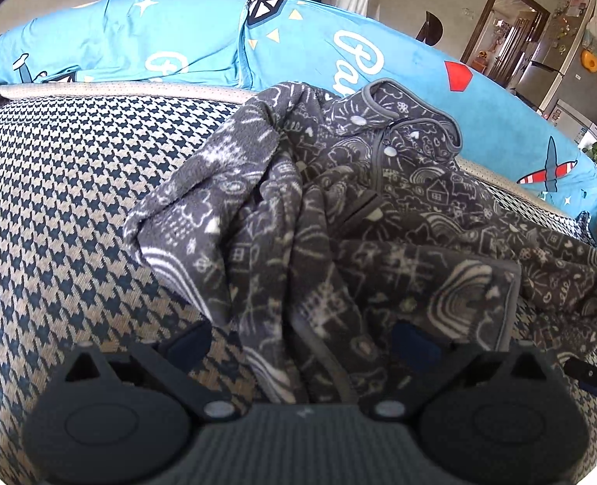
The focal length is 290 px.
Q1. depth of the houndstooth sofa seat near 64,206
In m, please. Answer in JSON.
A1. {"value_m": 0.215}

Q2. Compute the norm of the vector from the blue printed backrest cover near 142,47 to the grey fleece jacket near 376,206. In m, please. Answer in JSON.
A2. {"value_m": 0.443}

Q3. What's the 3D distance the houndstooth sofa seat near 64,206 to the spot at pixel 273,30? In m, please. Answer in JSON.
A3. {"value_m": 0.358}

